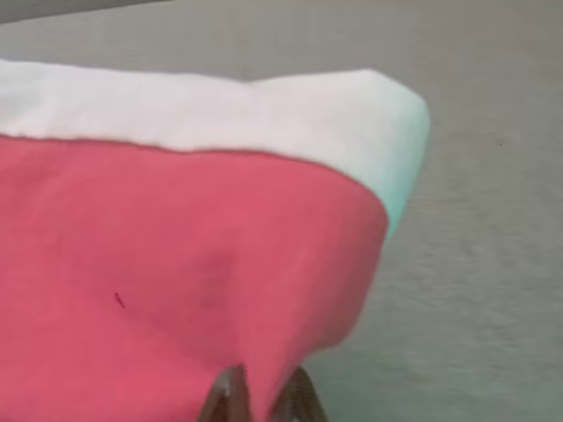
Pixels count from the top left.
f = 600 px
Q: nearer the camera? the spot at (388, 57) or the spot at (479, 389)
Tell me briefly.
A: The closer one is the spot at (479, 389).
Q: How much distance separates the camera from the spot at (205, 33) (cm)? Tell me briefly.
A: Depth: 31.3 cm.
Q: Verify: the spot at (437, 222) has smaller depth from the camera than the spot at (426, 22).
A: yes
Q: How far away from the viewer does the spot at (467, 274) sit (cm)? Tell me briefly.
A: The depth is 20.5 cm.
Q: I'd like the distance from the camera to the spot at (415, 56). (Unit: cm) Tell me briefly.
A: It's roughly 29.3 cm from the lens.
